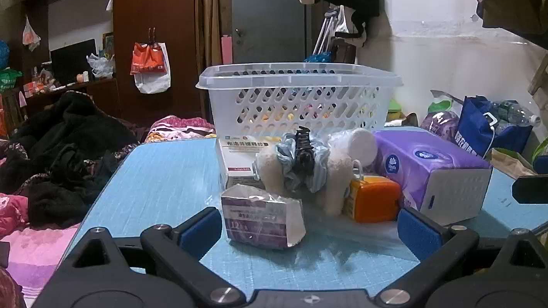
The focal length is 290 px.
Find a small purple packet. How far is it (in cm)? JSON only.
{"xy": [263, 218], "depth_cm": 23.6}
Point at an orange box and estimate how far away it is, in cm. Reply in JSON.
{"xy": [373, 199], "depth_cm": 25.7}
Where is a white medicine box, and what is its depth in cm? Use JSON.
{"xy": [241, 156], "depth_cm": 29.2}
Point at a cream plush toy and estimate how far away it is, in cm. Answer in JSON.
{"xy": [332, 176], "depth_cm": 25.6}
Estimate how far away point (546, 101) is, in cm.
60.4
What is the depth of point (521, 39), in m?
0.68
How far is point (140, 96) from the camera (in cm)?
219.5
